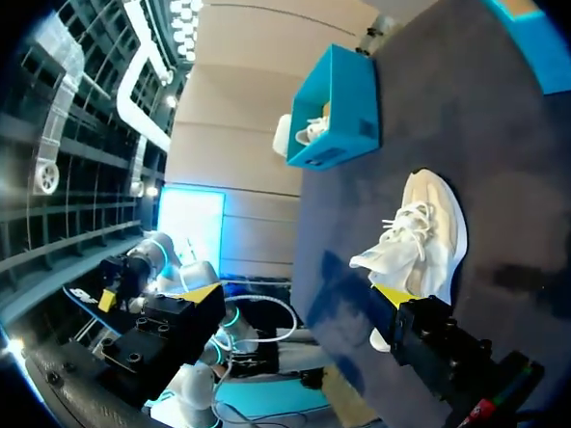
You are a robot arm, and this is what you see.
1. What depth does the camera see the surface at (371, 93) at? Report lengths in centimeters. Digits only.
43.0
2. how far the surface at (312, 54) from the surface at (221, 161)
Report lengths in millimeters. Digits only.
1579
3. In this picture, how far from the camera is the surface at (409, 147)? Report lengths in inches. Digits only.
13.4
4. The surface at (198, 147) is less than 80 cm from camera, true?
no
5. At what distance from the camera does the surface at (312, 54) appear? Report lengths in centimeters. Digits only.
174.2
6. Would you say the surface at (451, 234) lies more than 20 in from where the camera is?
no
